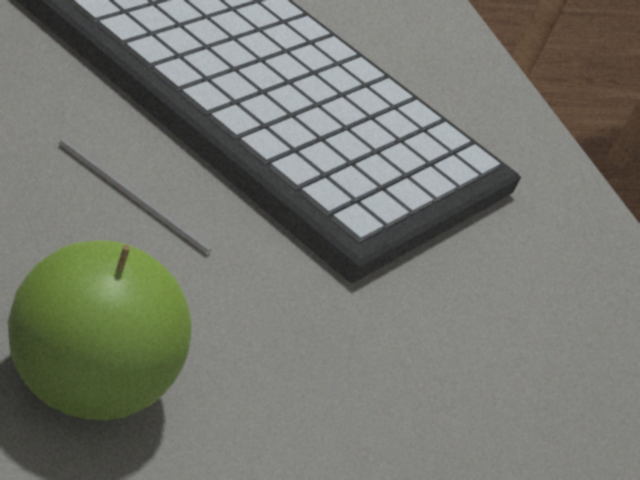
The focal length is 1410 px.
Query: How far is point <140, 47> away from point <187, 145>?
[1] 0.104m
[2] 0.054m
Result: [2] 0.054m
Query: How far is point <223, 195> away from point <340, 414>?
[1] 0.027m
[2] 0.127m
[3] 0.059m
Result: [2] 0.127m
Query: How far is point <395, 452> away from point <481, 384>?
[1] 0.063m
[2] 0.034m
Result: [1] 0.063m
Query: For this image, determine the depth of point <187, 145>.
[1] 0.638m
[2] 0.328m
Result: [1] 0.638m
Query: Please tell me the depth of point <481, 384> as seen from the camera.
[1] 1.165m
[2] 0.580m
Result: [2] 0.580m
